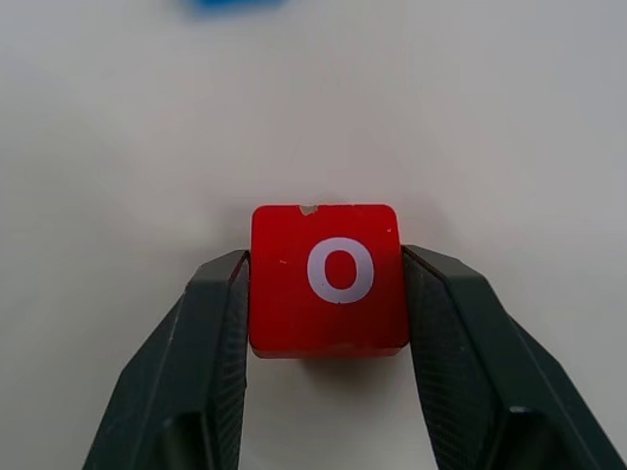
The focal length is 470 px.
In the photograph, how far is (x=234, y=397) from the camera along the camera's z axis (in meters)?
0.072

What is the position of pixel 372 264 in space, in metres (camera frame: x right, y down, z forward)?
(0.012, 0.006, 0.098)

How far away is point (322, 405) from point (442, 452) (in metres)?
0.037

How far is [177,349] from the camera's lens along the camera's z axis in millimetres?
65

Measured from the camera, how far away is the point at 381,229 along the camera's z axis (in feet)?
0.330

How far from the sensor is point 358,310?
3.73 inches

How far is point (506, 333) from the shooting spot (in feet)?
0.219

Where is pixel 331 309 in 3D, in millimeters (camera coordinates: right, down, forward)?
(4, 15, 95)

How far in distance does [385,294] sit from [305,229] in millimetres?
22

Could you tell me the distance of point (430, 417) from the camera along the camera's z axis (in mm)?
81

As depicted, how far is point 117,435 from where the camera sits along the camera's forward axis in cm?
5.8

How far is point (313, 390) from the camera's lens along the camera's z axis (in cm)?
10.9

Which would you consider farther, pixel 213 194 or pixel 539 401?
pixel 213 194

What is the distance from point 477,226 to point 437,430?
6.1 centimetres

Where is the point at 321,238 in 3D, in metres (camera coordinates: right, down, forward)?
(0.002, 0.001, 0.100)

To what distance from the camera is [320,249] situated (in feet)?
0.324

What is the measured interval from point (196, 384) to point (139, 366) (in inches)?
0.40

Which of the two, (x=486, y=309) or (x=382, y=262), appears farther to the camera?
(x=382, y=262)

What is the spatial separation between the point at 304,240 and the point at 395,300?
0.022m
